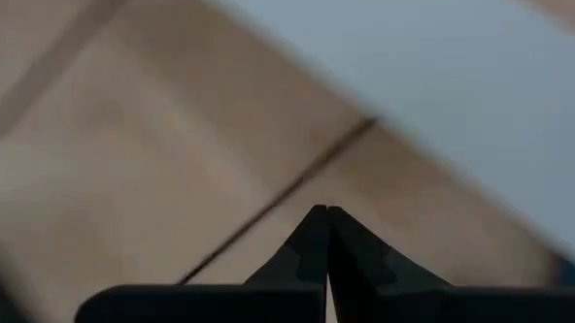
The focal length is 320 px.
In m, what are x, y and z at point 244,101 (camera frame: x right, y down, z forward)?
(-0.025, -0.035, 0.185)

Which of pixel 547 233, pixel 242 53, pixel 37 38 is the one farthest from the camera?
pixel 37 38

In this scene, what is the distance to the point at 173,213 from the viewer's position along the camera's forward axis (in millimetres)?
216

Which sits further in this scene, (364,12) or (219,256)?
(219,256)

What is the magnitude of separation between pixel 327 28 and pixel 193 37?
8.3cm

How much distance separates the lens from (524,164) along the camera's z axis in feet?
0.45

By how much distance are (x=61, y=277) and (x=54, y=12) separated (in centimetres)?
21.1

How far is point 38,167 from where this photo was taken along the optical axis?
260 mm

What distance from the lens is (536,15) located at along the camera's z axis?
0.422 ft

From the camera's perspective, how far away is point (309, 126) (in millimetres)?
173

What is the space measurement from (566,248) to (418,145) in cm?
7.8

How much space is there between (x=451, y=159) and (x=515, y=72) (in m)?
0.05

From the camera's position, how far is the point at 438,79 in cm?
14.5

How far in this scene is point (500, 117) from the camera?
0.452 ft

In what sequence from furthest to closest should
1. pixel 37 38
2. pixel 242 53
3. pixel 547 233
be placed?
pixel 37 38 → pixel 242 53 → pixel 547 233

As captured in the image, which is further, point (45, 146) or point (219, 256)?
point (45, 146)

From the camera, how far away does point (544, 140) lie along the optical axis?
0.13m

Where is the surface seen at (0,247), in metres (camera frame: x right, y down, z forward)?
(-0.263, 0.079, 0.293)

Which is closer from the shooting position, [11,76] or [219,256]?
[219,256]

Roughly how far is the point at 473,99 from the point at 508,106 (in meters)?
0.01

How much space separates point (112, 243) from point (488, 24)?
0.28 meters

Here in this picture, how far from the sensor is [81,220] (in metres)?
0.25

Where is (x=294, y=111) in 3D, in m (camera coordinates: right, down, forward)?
(0.004, -0.028, 0.175)
